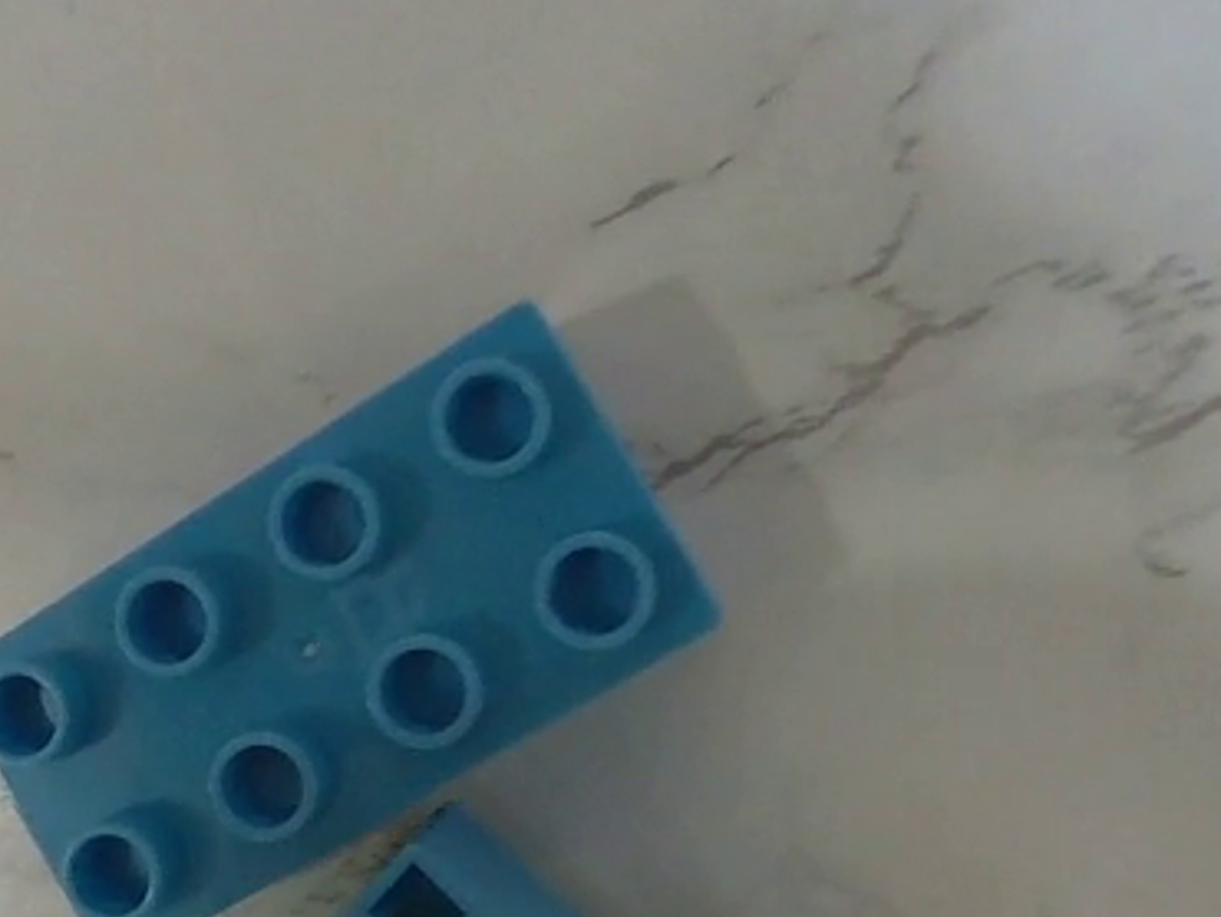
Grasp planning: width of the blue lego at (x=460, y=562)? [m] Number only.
0.031

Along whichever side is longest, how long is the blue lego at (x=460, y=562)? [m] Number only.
0.062

